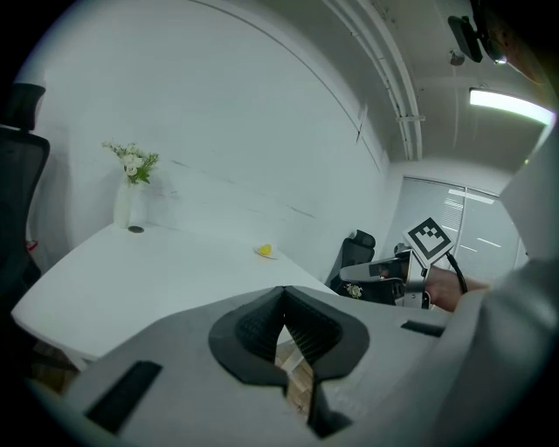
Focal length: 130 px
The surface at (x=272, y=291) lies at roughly 9.6cm from the camera.
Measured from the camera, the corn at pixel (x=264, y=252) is 73.1cm away.
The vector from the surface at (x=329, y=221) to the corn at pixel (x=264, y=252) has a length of 82.8cm.
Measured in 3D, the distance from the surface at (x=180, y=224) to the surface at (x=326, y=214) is 114.5cm.
